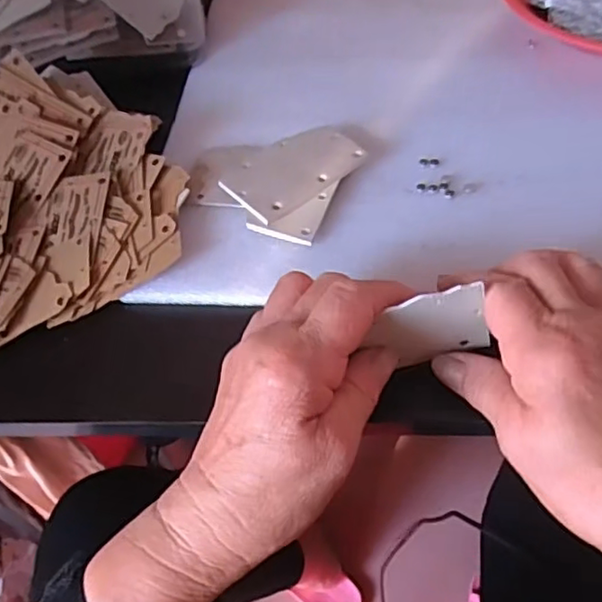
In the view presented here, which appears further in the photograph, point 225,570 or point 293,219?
point 293,219

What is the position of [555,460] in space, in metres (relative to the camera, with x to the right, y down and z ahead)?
(0.098, 0.062, 0.241)

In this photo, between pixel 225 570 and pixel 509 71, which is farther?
pixel 509 71

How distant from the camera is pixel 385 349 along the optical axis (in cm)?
29.8

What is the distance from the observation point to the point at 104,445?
65.1cm

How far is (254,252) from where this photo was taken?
0.37 metres

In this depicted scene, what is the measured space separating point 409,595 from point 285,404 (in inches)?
27.52

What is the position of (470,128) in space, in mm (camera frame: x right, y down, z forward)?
(114, -116, 418)

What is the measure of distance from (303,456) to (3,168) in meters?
0.30

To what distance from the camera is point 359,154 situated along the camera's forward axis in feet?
1.31

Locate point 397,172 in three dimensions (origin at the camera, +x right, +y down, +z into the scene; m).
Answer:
(0.062, -0.082, 0.398)

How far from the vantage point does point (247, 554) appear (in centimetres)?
24.6

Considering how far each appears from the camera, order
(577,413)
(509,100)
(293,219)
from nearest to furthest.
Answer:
(577,413) → (293,219) → (509,100)

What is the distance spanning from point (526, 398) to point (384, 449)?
77.3cm

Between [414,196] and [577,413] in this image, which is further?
[414,196]

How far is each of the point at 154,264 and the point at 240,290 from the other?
0.05 m

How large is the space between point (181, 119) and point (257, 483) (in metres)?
0.30

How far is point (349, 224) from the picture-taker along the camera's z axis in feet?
1.23

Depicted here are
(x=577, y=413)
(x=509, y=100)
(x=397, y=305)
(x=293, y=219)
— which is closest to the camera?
(x=577, y=413)

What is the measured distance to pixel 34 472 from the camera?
609mm

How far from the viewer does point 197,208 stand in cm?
39.5

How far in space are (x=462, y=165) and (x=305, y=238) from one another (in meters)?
0.12

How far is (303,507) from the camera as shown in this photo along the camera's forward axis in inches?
9.72
